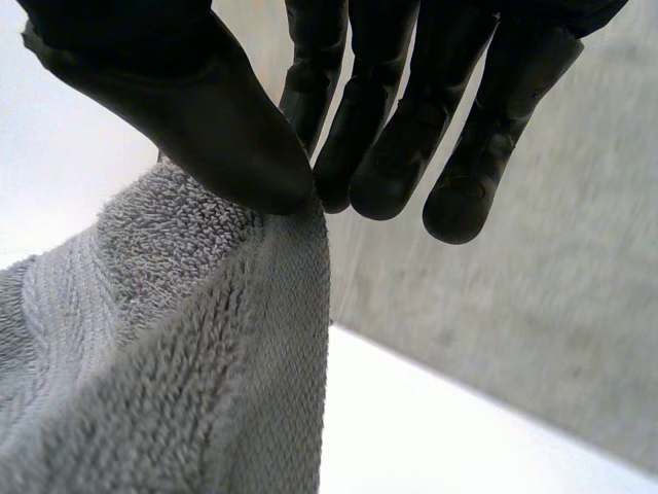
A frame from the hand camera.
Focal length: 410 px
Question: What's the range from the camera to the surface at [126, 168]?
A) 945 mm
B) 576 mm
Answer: A

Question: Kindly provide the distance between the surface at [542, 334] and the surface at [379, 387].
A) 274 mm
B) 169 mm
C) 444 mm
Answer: A

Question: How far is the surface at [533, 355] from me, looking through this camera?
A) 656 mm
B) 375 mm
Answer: A

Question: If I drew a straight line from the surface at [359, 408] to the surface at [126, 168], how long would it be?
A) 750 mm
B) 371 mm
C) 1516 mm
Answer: A

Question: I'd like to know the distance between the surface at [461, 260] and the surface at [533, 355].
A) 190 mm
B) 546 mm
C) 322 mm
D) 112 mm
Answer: A

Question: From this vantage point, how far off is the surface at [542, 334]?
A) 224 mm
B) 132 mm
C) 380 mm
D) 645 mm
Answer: D

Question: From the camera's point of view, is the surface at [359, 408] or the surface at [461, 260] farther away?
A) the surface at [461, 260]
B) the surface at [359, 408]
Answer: A

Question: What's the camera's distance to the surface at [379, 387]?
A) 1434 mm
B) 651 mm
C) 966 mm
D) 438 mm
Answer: B

